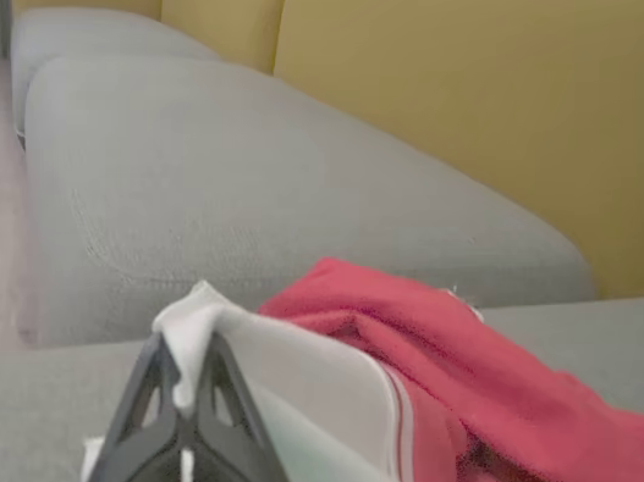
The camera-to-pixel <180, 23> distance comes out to 2.22 meters.
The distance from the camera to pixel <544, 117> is 0.84 meters.
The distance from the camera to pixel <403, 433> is 0.18 meters.
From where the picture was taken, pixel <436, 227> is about 0.64 meters away.
